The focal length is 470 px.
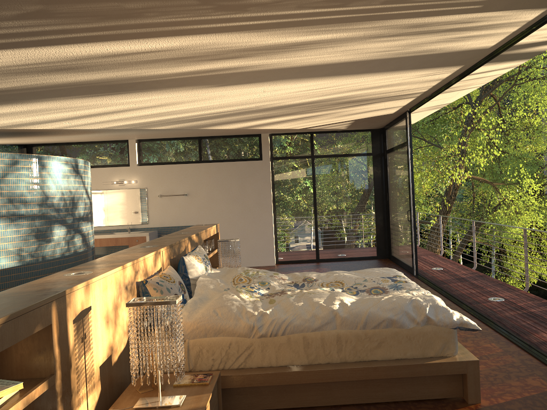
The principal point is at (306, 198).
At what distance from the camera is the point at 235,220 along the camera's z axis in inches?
347

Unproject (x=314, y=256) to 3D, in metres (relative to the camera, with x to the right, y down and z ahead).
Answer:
(0.16, 1.12, 8.98)

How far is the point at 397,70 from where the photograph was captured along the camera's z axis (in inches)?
158

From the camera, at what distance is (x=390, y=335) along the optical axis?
9.73ft

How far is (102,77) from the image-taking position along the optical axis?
2606mm

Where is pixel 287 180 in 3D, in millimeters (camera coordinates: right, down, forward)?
(-358, -327, 8948)

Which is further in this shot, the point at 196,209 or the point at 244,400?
the point at 196,209

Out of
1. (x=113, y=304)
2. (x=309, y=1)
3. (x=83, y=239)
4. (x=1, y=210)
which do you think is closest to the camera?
(x=309, y=1)

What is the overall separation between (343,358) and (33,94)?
7.85 feet

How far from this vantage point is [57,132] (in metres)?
4.14

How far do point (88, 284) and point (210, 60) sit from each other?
1.37m

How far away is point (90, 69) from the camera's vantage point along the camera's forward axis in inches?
95.7

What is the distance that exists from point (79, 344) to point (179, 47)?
150 centimetres

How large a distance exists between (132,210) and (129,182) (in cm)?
52

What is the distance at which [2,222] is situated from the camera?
3299 mm

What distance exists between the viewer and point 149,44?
2.26 m

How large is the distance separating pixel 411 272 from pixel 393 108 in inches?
100

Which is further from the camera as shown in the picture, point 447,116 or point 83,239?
point 447,116

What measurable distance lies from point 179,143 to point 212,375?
677cm

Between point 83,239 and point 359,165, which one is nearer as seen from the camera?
point 83,239

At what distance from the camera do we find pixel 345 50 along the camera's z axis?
121 inches

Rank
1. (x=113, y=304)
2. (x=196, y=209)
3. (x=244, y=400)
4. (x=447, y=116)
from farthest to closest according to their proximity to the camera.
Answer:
1. (x=447, y=116)
2. (x=196, y=209)
3. (x=244, y=400)
4. (x=113, y=304)

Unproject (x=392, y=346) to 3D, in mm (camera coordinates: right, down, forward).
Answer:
(539, 933, 2969)
